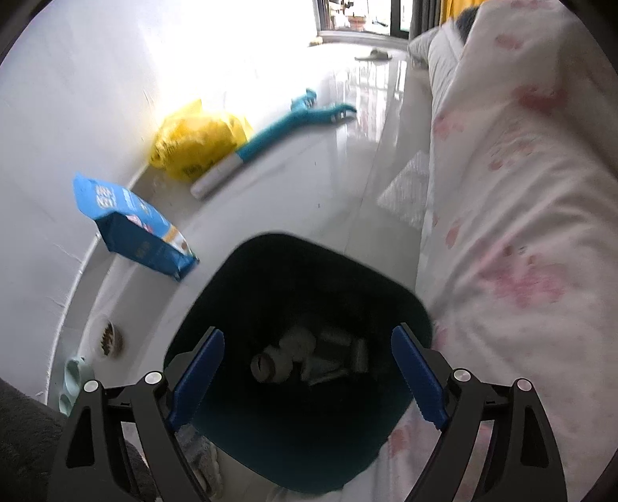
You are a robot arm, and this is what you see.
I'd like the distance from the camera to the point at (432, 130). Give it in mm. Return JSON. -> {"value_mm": 199}
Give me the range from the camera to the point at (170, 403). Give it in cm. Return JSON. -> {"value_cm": 5.9}
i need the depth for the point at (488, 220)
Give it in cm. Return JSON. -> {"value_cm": 13.8}
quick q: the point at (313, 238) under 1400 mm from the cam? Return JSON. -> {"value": true}
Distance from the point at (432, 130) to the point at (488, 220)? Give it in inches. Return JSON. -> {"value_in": 4.6}
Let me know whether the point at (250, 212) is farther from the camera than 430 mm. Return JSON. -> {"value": true}
